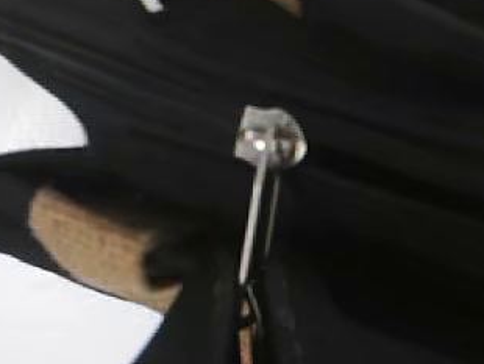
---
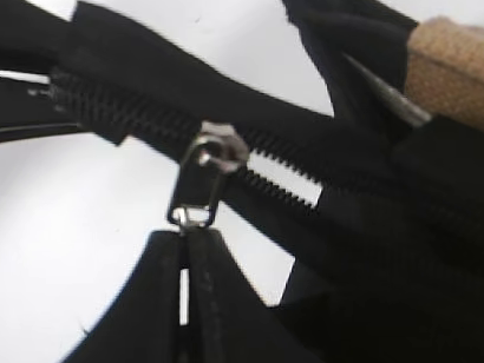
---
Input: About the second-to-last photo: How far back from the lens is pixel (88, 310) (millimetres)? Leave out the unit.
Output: 360
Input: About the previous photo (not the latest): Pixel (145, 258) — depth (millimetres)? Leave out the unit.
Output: 130
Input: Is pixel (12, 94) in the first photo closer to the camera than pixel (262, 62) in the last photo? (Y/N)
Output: N.
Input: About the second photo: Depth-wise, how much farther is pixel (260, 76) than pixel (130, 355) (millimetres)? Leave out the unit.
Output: 257
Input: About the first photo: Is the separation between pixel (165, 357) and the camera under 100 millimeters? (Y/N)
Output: Y.
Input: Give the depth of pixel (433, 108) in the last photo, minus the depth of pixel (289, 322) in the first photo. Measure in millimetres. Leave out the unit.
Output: 21
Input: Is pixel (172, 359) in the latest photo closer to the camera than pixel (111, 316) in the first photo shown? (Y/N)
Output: Y.
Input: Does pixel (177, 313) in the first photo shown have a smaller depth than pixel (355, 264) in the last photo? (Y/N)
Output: Y.
